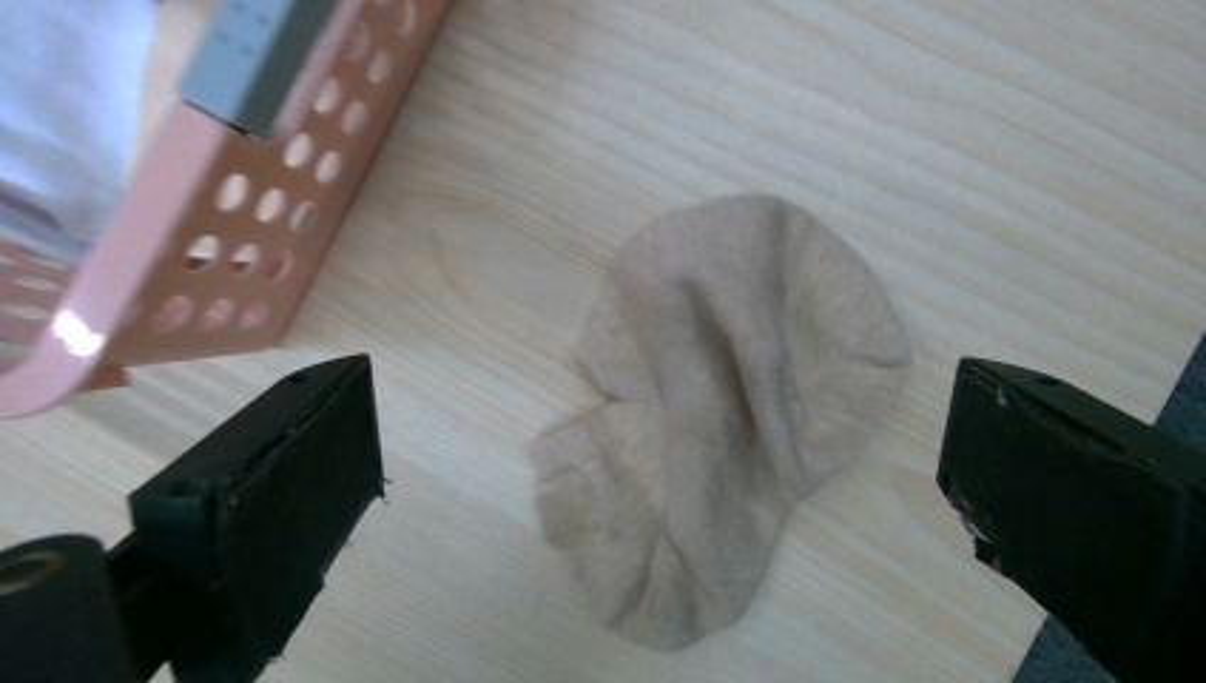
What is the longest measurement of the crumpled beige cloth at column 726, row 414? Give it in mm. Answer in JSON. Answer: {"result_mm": 126}
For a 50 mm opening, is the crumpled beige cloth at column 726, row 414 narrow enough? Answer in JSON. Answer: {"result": false}
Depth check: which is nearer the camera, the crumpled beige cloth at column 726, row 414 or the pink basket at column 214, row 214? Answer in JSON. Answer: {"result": "pink basket"}
